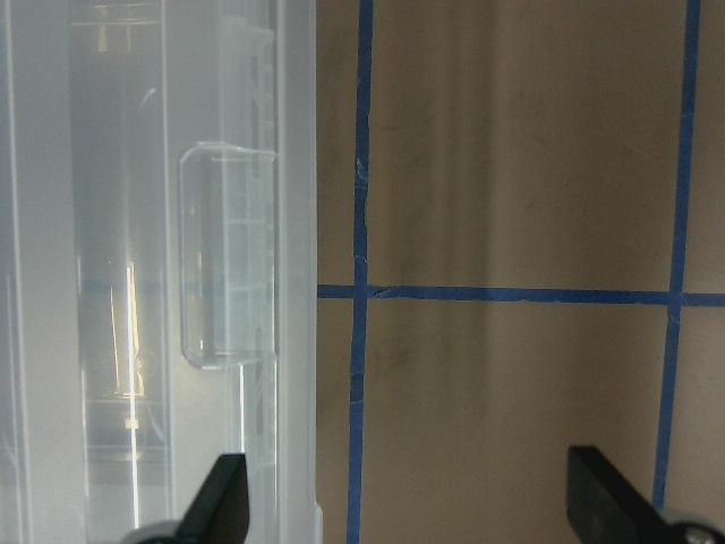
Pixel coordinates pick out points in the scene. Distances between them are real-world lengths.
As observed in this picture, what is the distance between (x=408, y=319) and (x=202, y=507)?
0.945ft

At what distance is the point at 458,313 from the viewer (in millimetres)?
396

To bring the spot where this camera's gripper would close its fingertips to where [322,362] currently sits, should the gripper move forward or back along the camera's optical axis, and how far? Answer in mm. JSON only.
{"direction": "forward", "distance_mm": 237}

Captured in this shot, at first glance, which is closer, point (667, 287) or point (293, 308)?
point (293, 308)

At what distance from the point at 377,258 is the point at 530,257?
0.114 metres

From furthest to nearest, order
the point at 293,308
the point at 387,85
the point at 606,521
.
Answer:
the point at 387,85
the point at 293,308
the point at 606,521

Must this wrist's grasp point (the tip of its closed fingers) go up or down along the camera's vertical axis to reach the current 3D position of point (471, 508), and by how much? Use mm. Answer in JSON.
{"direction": "down", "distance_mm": 126}

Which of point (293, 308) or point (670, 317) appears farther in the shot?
point (670, 317)

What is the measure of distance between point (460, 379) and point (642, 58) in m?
0.270

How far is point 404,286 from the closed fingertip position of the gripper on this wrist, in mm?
239

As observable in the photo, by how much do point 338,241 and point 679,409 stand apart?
0.292m

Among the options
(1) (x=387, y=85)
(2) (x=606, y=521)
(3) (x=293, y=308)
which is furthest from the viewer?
(1) (x=387, y=85)

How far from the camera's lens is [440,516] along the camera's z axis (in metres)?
0.410

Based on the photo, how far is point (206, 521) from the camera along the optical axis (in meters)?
0.111

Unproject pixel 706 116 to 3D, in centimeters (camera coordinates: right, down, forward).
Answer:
(25.1, -11.5, 38.5)

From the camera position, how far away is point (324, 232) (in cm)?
38.9

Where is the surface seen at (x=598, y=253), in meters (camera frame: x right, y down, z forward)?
(0.174, -0.014, 0.393)

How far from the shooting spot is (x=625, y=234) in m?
0.392

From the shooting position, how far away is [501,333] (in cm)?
39.8

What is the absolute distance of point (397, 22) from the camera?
1.234 feet

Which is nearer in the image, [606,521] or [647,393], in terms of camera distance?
[606,521]

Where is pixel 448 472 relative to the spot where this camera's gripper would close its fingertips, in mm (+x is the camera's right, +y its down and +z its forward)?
(52, 97, 247)

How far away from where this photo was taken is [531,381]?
1.317 feet

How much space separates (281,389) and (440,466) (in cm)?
22.0

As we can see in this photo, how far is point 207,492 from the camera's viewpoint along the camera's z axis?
0.123m

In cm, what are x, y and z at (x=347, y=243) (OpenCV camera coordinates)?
(-1.3, -2.1, 39.0)

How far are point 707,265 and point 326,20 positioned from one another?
33.5 centimetres
